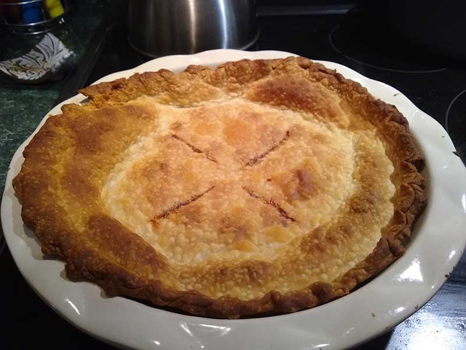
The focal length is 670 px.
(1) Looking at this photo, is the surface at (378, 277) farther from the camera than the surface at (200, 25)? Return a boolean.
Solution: False
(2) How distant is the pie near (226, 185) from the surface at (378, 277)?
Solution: 11.0 cm
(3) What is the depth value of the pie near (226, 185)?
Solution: 40.7 cm
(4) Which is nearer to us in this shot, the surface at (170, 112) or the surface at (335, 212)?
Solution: The surface at (335, 212)
